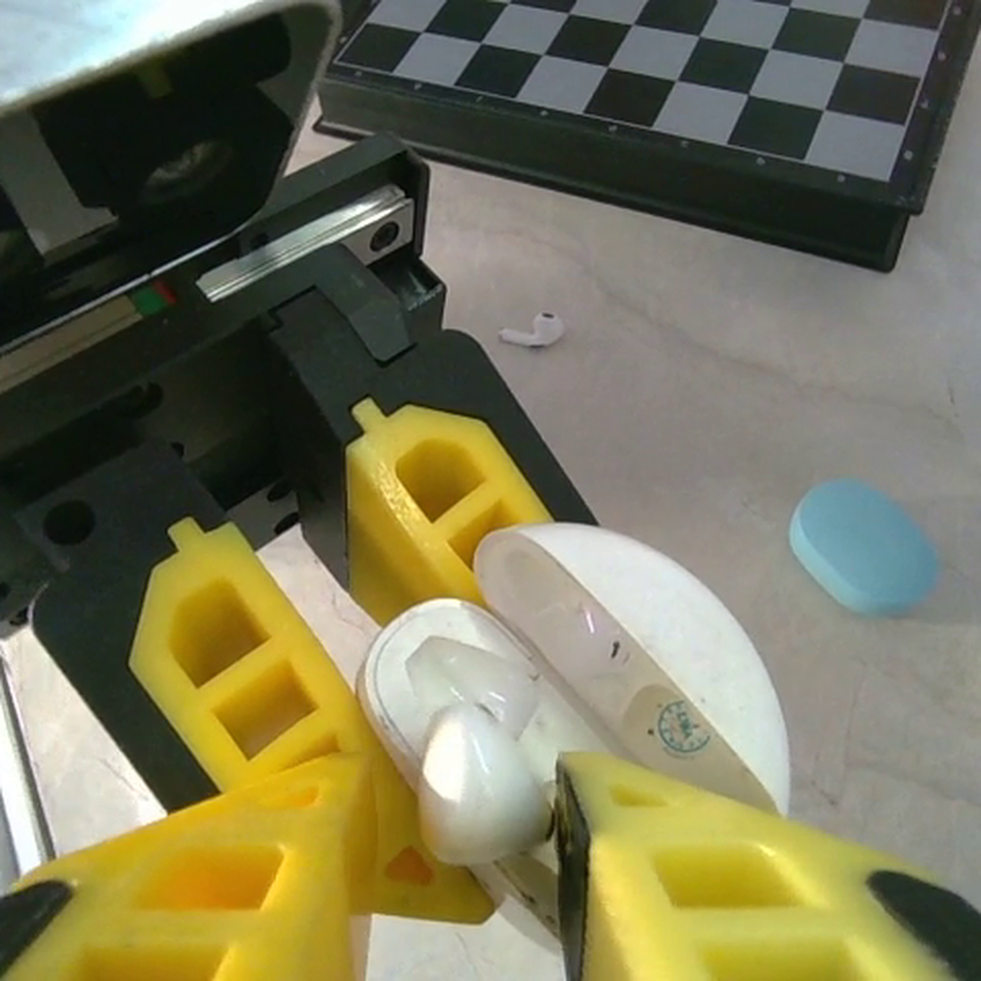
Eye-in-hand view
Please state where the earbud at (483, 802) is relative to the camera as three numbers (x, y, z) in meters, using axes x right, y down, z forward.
[0.003, 0.033, 0.085]

